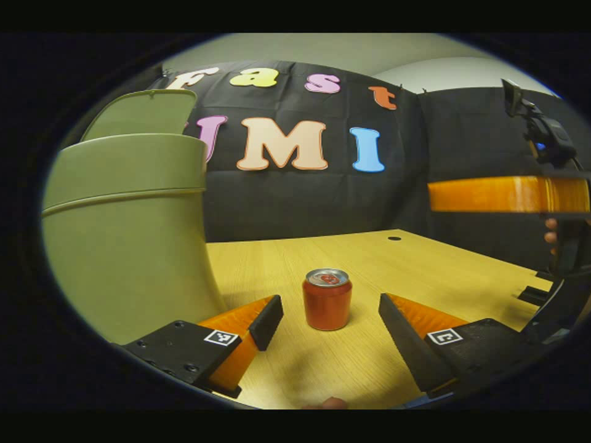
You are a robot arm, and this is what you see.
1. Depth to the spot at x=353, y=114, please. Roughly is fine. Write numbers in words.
seventy-seven centimetres
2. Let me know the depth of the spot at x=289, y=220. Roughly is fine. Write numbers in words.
seventy-nine centimetres
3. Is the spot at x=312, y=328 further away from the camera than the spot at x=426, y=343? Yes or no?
yes
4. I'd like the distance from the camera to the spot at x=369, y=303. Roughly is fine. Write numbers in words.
thirty-two centimetres
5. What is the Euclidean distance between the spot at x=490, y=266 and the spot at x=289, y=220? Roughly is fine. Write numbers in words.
seventy-nine centimetres
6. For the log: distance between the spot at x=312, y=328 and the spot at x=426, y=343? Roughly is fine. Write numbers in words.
twenty-four centimetres
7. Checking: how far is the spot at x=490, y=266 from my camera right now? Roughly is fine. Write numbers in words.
thirty-seven centimetres
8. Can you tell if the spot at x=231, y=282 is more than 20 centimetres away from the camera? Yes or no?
yes
